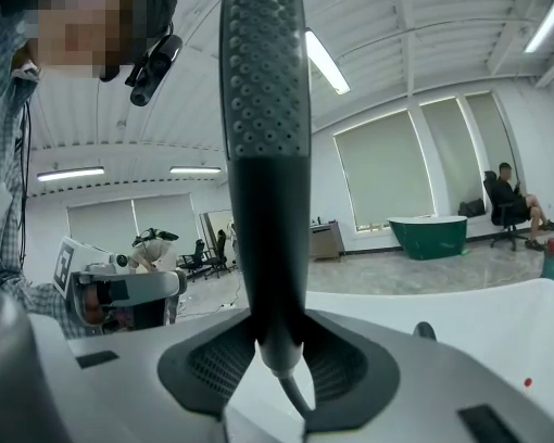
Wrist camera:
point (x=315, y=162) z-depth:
146.7 inches
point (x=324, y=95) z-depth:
96.1 inches
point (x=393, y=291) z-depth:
63.6 inches
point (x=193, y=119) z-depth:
92.5 inches
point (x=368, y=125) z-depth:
115.4 inches
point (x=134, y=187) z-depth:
144.3 inches
